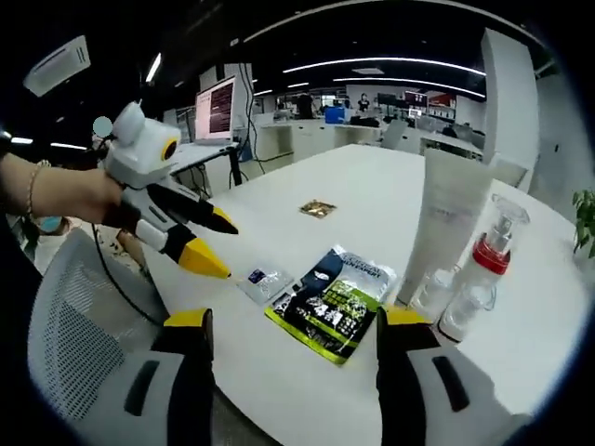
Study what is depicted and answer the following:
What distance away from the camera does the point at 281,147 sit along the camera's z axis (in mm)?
3880

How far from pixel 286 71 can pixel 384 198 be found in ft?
18.642

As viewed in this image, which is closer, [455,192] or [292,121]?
[455,192]

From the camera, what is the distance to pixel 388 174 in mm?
627

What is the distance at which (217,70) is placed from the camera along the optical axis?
1.830 ft

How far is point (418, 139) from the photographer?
1839mm

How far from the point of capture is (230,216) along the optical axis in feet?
1.494

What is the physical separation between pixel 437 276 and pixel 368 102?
608.5 cm

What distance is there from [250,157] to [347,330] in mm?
4040

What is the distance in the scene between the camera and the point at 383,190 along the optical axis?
504 mm

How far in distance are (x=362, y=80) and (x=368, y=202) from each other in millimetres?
6018

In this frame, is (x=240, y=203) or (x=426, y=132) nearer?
(x=240, y=203)

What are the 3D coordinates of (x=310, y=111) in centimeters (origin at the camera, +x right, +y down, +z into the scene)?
(34.9, -264.3, 405.3)

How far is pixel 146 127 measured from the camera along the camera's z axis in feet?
0.428

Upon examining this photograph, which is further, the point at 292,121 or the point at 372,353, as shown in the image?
the point at 292,121

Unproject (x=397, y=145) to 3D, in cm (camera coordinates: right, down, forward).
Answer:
(105.6, -81.2, 171.9)

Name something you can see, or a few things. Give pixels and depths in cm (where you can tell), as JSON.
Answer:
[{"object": "tall white tube", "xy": [451, 223], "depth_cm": 11.8}, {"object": "small silvery bottle", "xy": [432, 288], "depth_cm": 10.0}, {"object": "green-and-black pouch", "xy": [335, 297], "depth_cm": 23.3}, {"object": "mesh-backed chair", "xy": [84, 325]}, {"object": "small clear sachet", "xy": [265, 282]}, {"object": "gold sachet", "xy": [317, 208], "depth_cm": 44.7}]

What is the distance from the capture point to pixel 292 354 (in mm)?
178
